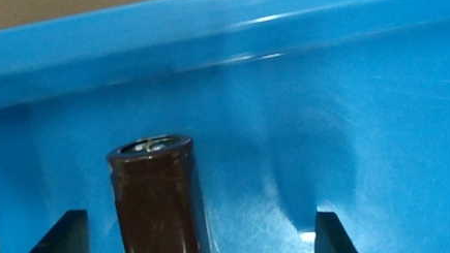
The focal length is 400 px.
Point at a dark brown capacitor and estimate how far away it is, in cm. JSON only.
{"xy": [153, 169], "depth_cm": 12.9}
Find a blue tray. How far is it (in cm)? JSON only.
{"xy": [376, 90], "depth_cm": 15.5}
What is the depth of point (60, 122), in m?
0.153
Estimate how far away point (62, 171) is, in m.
0.155
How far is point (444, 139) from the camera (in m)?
0.157
